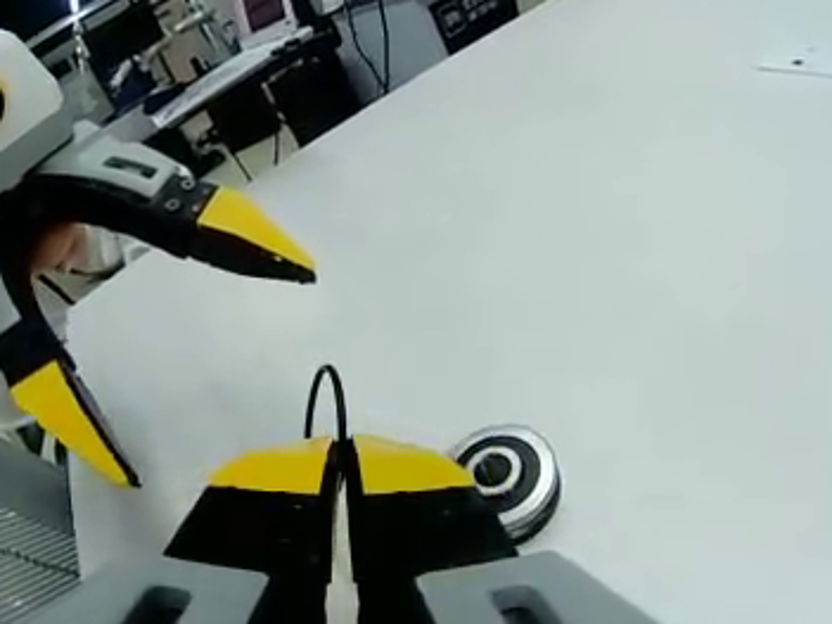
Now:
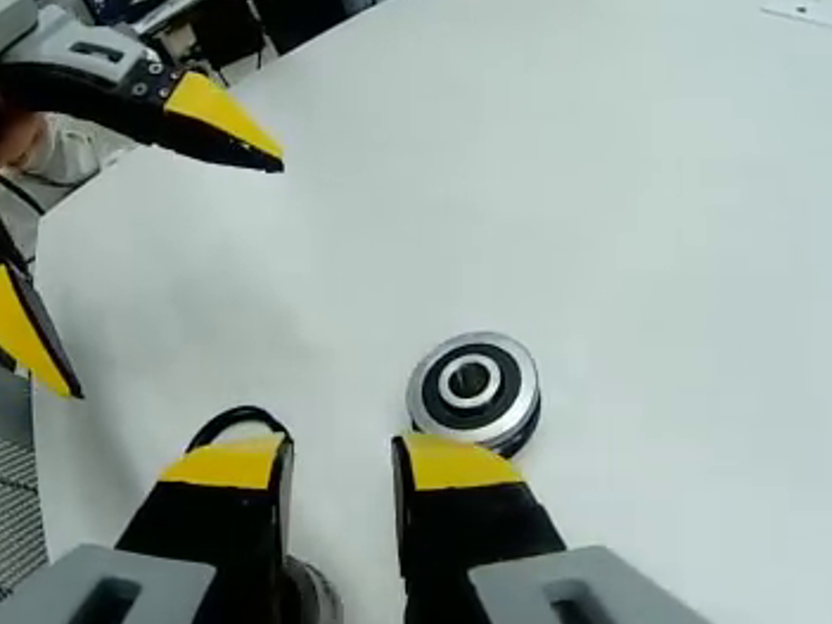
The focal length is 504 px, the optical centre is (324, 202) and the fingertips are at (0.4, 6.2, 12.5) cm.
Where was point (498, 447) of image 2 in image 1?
[522, 527]
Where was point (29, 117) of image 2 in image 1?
[68, 226]
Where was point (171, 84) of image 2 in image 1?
[203, 199]
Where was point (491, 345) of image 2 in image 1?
[512, 436]
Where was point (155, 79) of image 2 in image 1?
[187, 195]
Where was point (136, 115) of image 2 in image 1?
[171, 229]
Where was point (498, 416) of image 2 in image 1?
[520, 501]
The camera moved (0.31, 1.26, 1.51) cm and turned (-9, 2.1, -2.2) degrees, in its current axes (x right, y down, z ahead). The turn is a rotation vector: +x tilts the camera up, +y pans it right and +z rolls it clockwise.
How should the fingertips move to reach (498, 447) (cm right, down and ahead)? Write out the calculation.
In image 1: (522, 527)
Lens distortion: too large to triangulate
Estimated depth ≈ 12.8 cm
Right of the camera ≈ 5.0 cm
Down from the camera ≈ 7.1 cm
From the fingertips = (right, down, depth) − fingertips = (5.0, 7.1, 12.8) − (0.4, 6.2, 12.5) = (4.6, 0.9, 0.3) cm
Between the fingers? maybe
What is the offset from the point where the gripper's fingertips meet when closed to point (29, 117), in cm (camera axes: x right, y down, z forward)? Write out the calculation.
In image 1: (68, 226)
Lens distortion: too large to triangulate
Estimated depth ≈ 20.9 cm
Right of the camera ≈ -14.2 cm
Down from the camera ≈ -4.1 cm
From the fingertips = (right, down, depth) − fingertips = (-14.2, -4.1, 20.9) − (0.4, 6.2, 12.5) = (-14.6, -10.3, 8.4) cm
Between the fingers? no
